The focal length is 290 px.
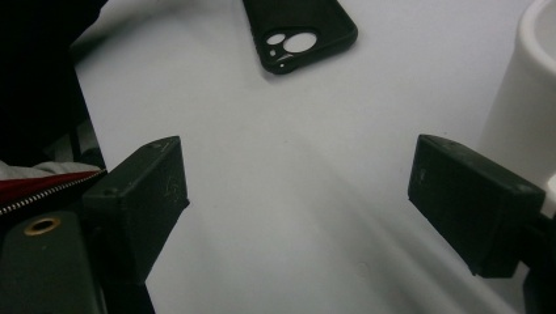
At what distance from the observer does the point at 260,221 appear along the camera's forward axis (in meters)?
0.16

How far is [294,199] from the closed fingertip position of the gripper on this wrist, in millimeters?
54

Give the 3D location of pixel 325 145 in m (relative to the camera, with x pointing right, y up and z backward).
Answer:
(0.030, 0.007, -0.177)

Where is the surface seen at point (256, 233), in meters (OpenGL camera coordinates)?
(-0.012, -0.043, -0.160)

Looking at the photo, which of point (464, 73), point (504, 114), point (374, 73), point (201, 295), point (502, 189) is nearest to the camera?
point (502, 189)

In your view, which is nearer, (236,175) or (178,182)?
(178,182)

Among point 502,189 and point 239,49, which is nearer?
point 502,189

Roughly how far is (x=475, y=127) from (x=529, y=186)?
0.10 m

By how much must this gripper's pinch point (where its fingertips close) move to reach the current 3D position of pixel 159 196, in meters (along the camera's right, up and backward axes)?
(-0.044, -0.003, 0.029)

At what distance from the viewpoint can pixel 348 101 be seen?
7.51 inches

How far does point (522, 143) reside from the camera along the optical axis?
0.08 meters

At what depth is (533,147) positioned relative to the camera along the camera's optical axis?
0.263 ft

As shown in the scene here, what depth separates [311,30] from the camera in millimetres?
243

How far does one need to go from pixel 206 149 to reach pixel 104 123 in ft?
0.42

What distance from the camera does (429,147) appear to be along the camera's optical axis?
3.59 inches

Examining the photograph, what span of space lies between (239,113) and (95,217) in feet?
0.52

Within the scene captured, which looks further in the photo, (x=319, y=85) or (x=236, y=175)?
(x=319, y=85)

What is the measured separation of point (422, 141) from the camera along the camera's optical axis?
9.5 cm

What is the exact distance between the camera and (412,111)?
0.17m

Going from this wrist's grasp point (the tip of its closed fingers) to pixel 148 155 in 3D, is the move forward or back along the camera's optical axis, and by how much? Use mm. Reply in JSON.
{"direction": "back", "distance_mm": 24}

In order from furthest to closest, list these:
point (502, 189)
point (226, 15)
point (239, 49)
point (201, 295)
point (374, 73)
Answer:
point (226, 15) → point (239, 49) → point (374, 73) → point (201, 295) → point (502, 189)

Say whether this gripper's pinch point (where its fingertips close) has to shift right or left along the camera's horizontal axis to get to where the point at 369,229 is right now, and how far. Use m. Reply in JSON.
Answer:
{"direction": "right", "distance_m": 0.037}

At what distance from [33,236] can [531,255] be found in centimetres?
11.2

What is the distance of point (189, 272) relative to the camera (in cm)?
16.0

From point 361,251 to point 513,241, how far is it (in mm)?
77

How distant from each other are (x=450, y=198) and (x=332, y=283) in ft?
0.24

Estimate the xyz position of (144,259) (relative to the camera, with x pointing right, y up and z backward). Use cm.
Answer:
(-3.5, -2.7, -7.5)
